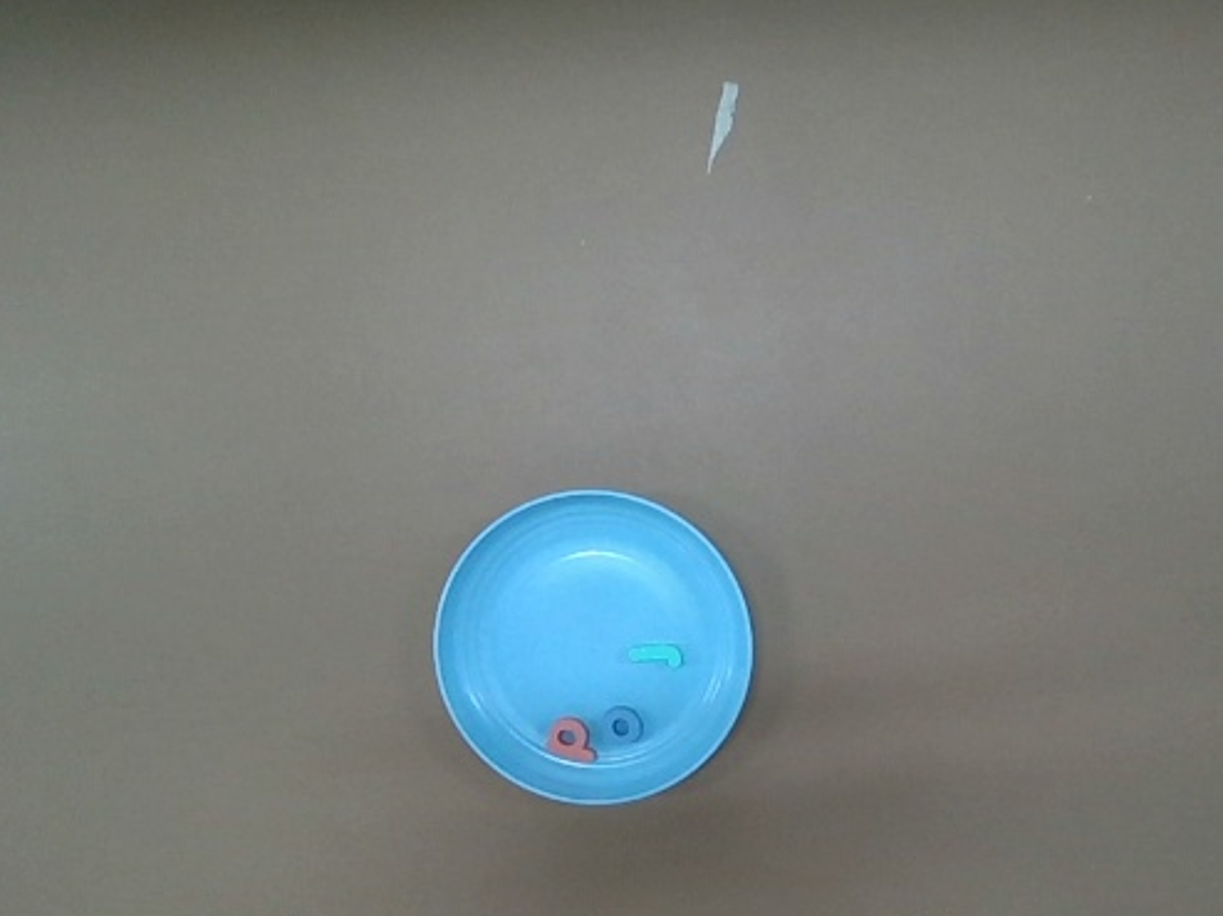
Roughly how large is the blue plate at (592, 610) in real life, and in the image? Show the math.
True size ≈ 19.7 cm
Edges: (481, 535), (703, 758)
Size in the image = √((703 − 481)² + (758 − 535)²) = 315 px
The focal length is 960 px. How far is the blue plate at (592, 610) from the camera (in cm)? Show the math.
Distance from the camera = focal length × true size / size in the image = 960 × 19.7 / 315 = 60.0 cm
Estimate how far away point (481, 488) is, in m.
0.61
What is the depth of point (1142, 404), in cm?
59.0
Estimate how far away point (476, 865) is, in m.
0.64
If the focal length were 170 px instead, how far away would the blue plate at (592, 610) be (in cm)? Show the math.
Distance from the camera = focal length × true size / size in the image = 170 × 19.7 / 315 = 10.6 cm
